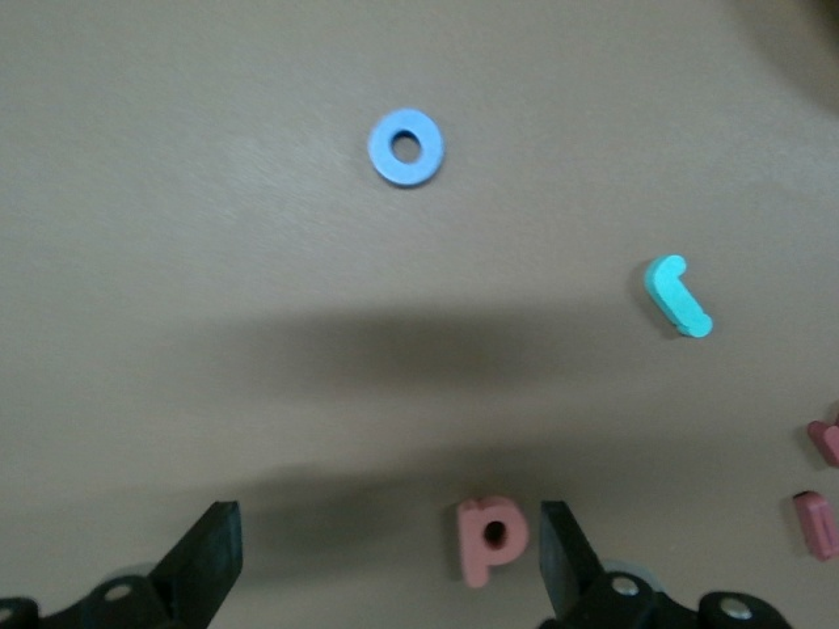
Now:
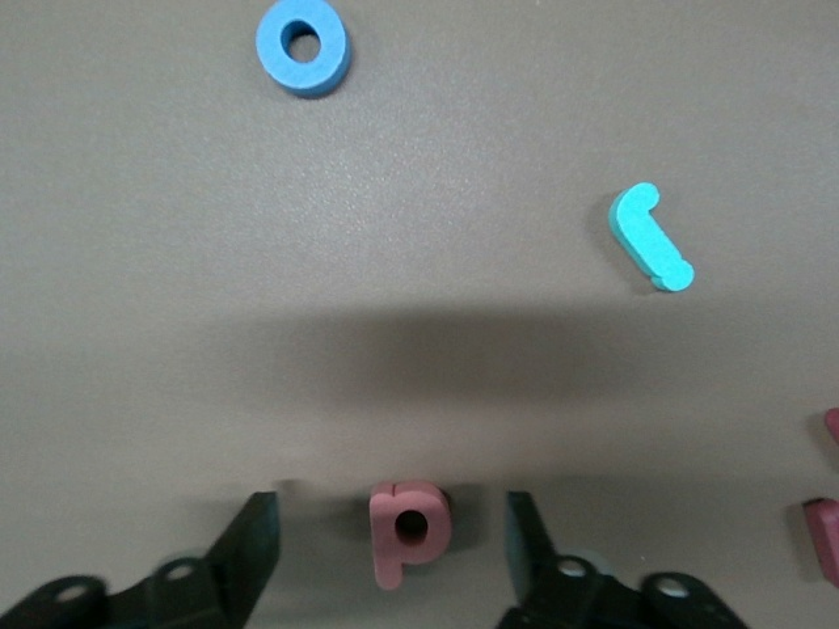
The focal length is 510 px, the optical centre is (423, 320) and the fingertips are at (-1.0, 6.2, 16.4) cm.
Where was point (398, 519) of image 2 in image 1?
[484, 529]
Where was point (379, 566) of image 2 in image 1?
[469, 568]
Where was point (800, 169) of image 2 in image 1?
[799, 243]
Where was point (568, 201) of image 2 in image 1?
[612, 267]
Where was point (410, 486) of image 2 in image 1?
[494, 502]
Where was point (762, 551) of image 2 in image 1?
[761, 535]
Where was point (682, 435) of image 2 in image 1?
[700, 448]
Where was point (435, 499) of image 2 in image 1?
[514, 511]
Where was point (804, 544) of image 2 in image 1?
[794, 527]
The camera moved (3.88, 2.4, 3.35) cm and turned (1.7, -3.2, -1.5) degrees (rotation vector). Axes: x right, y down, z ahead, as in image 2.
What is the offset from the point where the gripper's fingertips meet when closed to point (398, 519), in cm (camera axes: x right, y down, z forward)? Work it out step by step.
In image 1: (484, 529)
Lens distortion: small
Without the rotation = (484, 529) rotated by (-1.7, 3.2, 1.5) degrees = (508, 551)
Disparity in x = 508 - 398 = 110 px
Pixels from centre = 508 - 423 = 85 px
Depth = (focal length · move right - pixels from centre · move ahead) / disparity = (510 · 3.88 - 85 · 3.35) / 110 = (1978.8 - 284.75) / 110 = 1694.05 / 110 = 15.4 cm
Right of the camera = (x - centre x) · depth / focal length = (398 - 423) · 15.4 / 510 = -0.8 cm
Down from the camera = (y - centre y) · depth / focal length = (519 - 320) · 15.4 / 510 = 6.0 cm
From the fingertips = (right, down, depth) - fingertips = (-0.8, 6.0, 15.4) - (-1.0, 6.2, 16.4) = (0.2, -0.2, -1.0) cm
Is that point where the fingertips would close? yes
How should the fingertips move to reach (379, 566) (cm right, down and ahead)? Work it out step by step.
In image 1: (469, 568)
Lens distortion: small
Without the rotation = (469, 568) rotated by (-1.7, 3.2, 1.5) degrees = (492, 590)
Disparity in x = 492 - 379 = 113 px
Pixels from centre = 492 - 423 = 69 px
Depth = (focal length · move right - pixels from centre · move ahead) / disparity = (510 · 3.88 - 69 · 3.35) / 113 = (1978.8 - 231.15) / 113 = 1747.65 / 113 = 15.5 cm
Right of the camera = (x - centre x) · depth / focal length = (379 - 423) · 15.5 / 510 = -1.3 cm
Down from the camera = (y - centre y) · depth / focal length = (566 - 320) · 15.5 / 510 = 7.5 cm
From the fingertips = (right, down, depth) - fingertips = (-1.3, 7.5, 15.5) - (-1.0, 6.2, 16.4) = (-0.3, 1.3, -0.9) cm
Is that point where the fingertips would close? maybe
